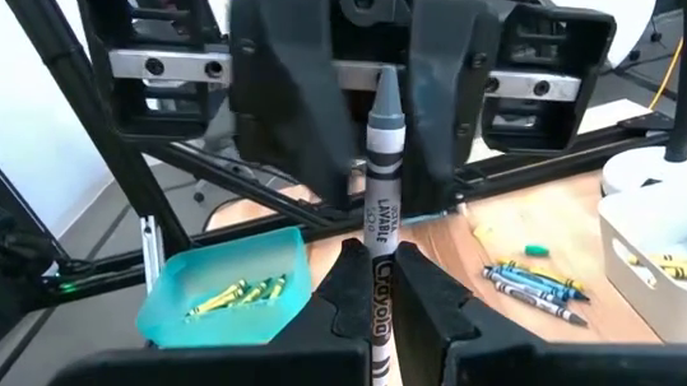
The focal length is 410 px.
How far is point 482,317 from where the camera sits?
0.066 m

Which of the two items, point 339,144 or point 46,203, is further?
point 46,203

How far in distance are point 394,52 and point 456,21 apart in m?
0.029

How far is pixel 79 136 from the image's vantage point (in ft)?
9.735

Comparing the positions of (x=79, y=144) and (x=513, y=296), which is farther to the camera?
(x=79, y=144)

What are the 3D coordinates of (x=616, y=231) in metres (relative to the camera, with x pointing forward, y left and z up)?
(0.363, -0.244, -0.034)

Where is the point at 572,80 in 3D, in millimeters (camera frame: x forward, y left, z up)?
(152, -86, 42)

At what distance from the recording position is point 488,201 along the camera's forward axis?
57.3 cm

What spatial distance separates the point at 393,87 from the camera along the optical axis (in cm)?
9.0

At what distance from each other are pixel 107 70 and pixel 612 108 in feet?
2.531

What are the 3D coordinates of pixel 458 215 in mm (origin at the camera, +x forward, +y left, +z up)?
(564, -158, -31)

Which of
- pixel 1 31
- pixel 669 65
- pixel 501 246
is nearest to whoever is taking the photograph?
pixel 501 246

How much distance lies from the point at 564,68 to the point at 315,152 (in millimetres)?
120

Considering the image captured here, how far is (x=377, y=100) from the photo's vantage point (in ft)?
0.295

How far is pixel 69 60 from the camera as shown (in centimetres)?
46.8

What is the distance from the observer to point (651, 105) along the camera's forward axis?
7.394 feet

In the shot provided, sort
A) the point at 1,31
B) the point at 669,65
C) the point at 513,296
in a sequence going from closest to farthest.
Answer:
the point at 513,296
the point at 1,31
the point at 669,65

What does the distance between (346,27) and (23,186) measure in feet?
9.822

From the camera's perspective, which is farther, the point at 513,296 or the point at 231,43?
the point at 513,296

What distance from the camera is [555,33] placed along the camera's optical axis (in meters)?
0.155

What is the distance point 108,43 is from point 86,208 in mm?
3457

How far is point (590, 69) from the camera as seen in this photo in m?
0.149

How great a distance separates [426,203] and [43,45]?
533 mm
